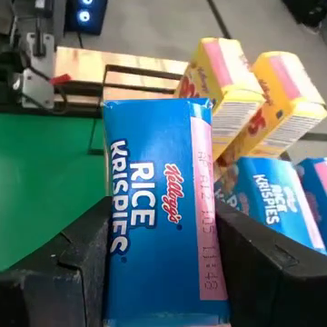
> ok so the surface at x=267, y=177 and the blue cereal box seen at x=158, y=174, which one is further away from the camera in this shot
the surface at x=267, y=177
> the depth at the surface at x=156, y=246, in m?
0.082 meters
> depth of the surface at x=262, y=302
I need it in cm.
6.9 centimeters
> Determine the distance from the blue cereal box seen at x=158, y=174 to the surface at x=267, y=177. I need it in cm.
12.7 centimeters
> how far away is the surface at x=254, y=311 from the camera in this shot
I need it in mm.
73 millimeters
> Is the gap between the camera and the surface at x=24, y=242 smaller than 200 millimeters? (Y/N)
N
